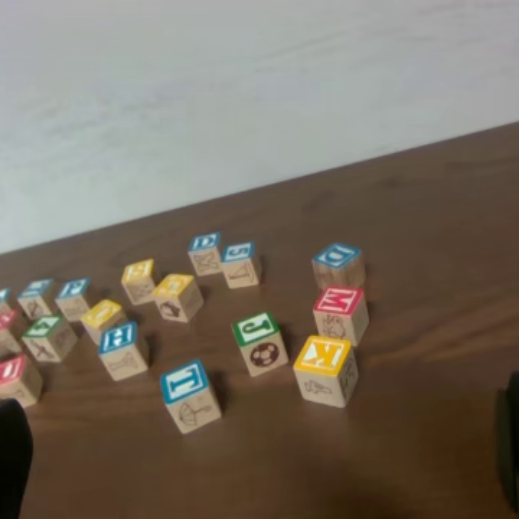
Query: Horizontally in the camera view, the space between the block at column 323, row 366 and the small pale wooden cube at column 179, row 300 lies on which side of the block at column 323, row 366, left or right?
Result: left
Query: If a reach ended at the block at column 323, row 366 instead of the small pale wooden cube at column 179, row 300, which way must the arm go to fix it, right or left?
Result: left
